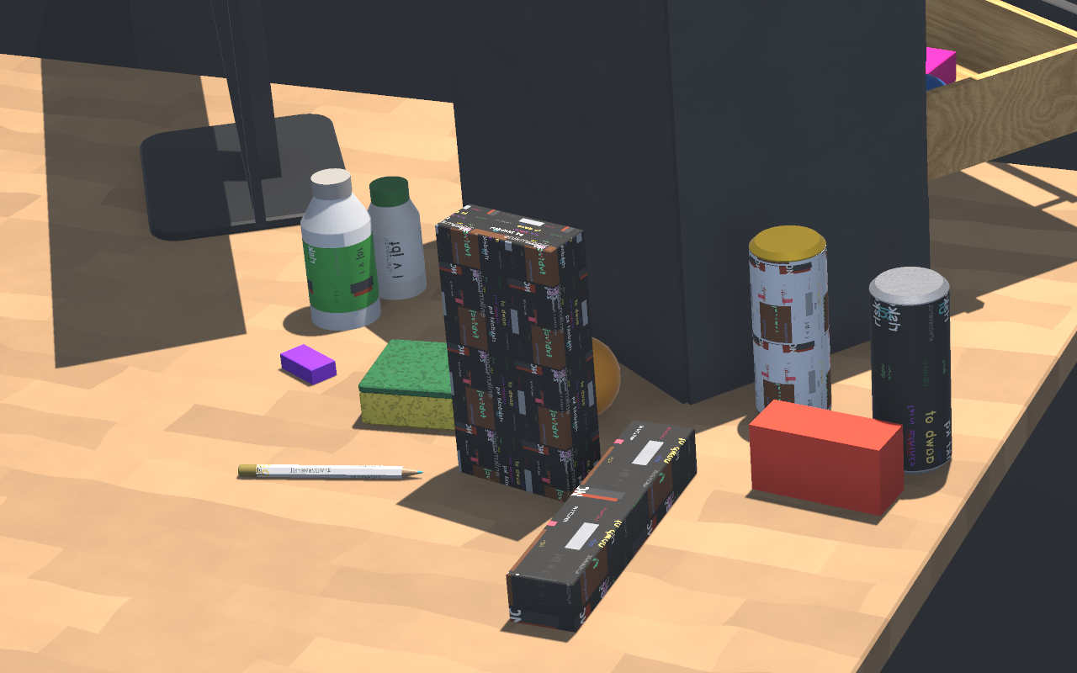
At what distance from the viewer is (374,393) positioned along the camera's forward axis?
2.147 metres

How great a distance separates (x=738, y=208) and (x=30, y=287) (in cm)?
62.5

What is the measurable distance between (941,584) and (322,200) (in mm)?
801

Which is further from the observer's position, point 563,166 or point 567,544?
point 563,166

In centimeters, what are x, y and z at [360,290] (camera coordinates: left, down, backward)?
(13.5, -3.5, -229.1)

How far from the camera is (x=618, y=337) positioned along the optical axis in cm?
220.9

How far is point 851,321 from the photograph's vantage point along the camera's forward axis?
220.5 cm

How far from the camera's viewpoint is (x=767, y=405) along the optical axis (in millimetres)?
2037

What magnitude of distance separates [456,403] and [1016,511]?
2.652 ft

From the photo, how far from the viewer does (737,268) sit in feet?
6.990

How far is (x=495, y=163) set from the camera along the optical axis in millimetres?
2300

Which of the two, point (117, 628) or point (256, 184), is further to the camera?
point (256, 184)

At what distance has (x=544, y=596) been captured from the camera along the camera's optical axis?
1889 millimetres

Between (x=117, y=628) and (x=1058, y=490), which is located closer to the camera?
(x=117, y=628)

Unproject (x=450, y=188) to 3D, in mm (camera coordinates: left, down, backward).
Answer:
(74, -124, -2529)

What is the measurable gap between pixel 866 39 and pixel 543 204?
284 mm

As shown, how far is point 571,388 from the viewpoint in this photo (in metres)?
2.008
